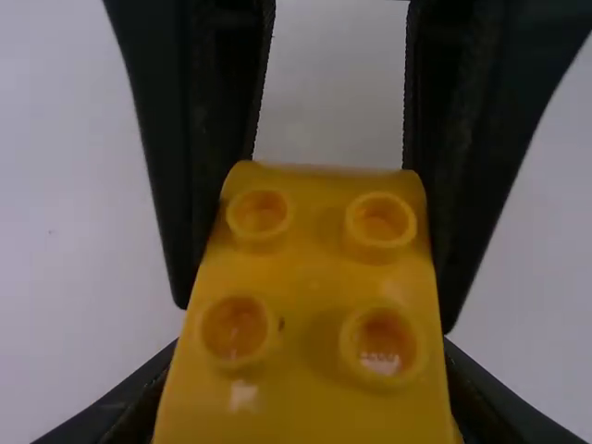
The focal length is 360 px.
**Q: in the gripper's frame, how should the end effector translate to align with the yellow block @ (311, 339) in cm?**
Shift 0.1 cm to the right and 3.8 cm up.

